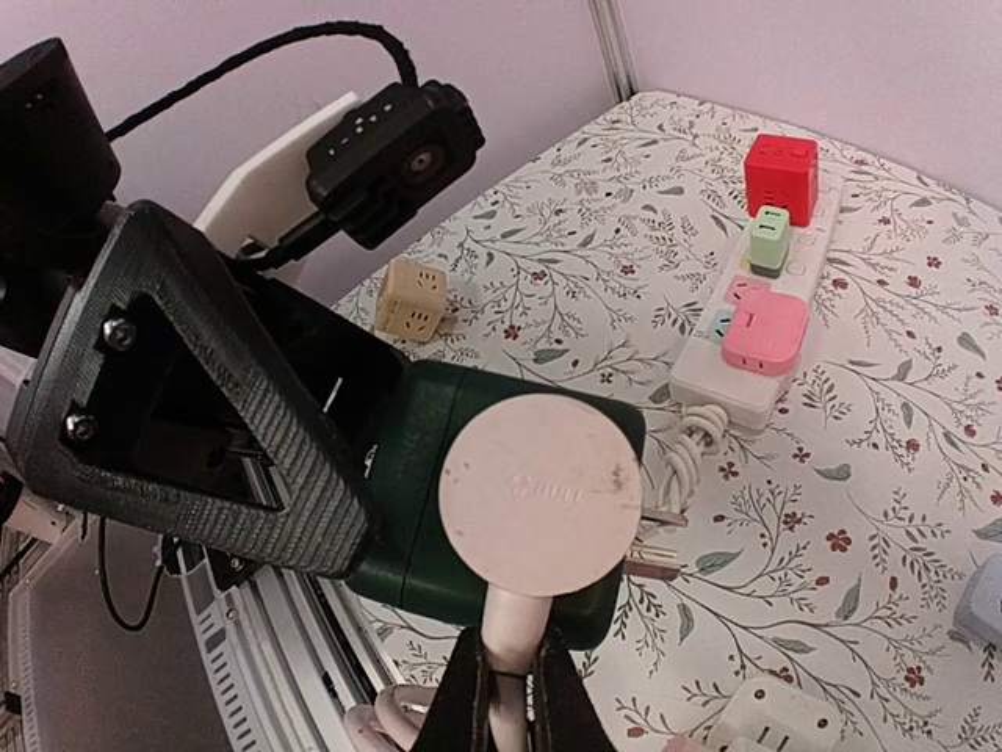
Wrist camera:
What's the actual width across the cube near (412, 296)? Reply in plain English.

The real width of the cube near (412, 296) is roughly 60 mm.

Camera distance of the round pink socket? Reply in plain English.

The distance between the lens and the round pink socket is 89 mm.

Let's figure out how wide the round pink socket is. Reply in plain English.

The estimated width of the round pink socket is 34 mm.

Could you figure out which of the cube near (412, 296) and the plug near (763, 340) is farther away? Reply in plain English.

As for the cube near (412, 296) and the plug near (763, 340), the farther away is the cube.

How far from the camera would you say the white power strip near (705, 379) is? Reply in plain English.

Seen from the camera, the white power strip near (705, 379) lies at a depth of 361 mm.

